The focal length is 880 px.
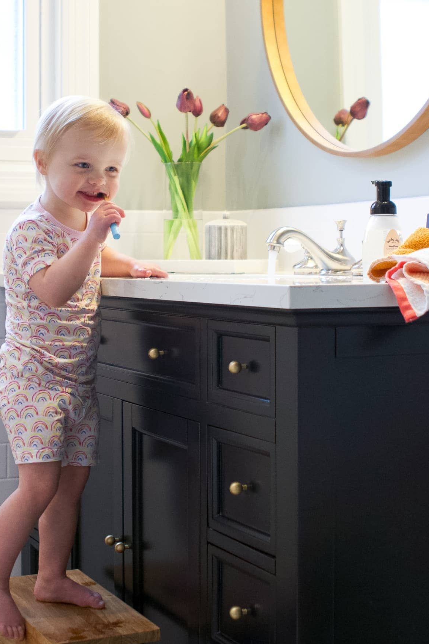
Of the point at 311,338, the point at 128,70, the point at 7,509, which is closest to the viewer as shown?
the point at 311,338

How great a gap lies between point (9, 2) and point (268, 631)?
190 cm

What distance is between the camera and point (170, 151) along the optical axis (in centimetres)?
247

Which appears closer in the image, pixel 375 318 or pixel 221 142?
pixel 375 318

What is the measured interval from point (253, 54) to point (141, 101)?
35 centimetres

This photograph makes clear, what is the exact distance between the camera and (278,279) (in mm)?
1793

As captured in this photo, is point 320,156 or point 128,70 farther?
point 128,70

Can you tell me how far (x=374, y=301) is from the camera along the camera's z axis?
1.20 m

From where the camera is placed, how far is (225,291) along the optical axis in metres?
1.31

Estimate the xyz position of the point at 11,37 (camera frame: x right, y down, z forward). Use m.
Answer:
(-0.58, -0.80, 2.45)

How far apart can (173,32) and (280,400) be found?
1668 millimetres

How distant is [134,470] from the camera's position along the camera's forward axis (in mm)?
1729

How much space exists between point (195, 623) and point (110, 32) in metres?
1.69

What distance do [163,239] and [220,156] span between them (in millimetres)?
325

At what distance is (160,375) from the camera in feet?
5.29

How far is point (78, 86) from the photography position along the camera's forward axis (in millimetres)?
2428

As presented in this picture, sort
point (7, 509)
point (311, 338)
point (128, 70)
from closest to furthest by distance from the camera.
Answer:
point (311, 338) → point (7, 509) → point (128, 70)

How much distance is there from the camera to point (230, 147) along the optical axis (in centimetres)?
261

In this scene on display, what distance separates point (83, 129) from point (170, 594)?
0.86 meters

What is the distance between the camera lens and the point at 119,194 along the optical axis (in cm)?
255

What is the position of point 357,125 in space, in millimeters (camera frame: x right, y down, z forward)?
(316, -435, 1951)

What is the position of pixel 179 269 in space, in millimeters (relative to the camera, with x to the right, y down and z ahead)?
(-90, -136, 2295)

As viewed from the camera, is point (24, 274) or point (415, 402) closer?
point (415, 402)
